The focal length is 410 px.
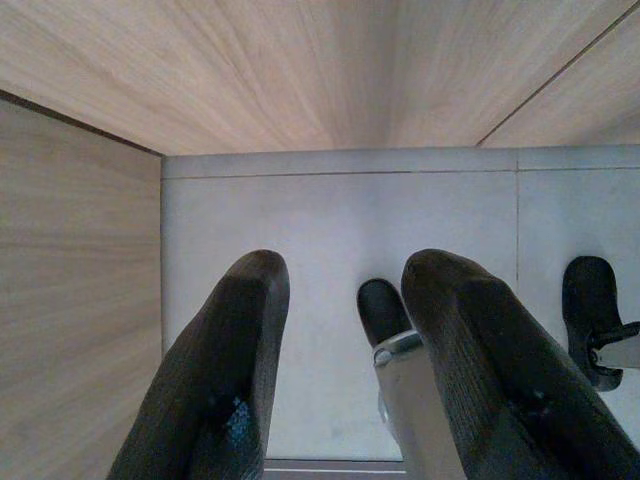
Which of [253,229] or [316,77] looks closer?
[316,77]

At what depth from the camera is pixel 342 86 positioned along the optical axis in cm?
35.8

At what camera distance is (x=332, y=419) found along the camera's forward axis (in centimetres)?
67.5

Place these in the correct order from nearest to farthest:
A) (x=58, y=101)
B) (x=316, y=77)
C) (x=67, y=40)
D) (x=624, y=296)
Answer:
(x=67, y=40) → (x=316, y=77) → (x=58, y=101) → (x=624, y=296)

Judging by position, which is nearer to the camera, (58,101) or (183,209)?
(58,101)

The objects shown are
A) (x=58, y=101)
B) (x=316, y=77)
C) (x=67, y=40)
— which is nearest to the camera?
(x=67, y=40)

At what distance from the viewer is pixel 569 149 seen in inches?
24.37

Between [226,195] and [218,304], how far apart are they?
634mm

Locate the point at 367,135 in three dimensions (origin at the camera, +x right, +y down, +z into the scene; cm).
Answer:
(5.8, -13.8, 53.7)

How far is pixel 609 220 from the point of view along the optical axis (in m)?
0.61

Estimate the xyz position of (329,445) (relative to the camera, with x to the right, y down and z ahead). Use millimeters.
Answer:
(11, 343, 679)

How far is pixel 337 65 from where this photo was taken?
0.31 metres

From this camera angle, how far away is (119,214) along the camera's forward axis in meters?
0.56

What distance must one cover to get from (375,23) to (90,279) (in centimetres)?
44.8

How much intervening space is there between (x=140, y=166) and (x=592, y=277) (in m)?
0.70

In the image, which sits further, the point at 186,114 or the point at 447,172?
the point at 447,172

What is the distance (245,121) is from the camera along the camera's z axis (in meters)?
0.47

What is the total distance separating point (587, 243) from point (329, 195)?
40.5cm

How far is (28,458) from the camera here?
413 mm

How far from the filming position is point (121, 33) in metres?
0.26

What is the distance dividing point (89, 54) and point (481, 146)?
1.661 ft

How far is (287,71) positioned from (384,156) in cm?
34.9

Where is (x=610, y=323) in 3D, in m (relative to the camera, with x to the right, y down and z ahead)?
(0.421, 0.121, 0.593)
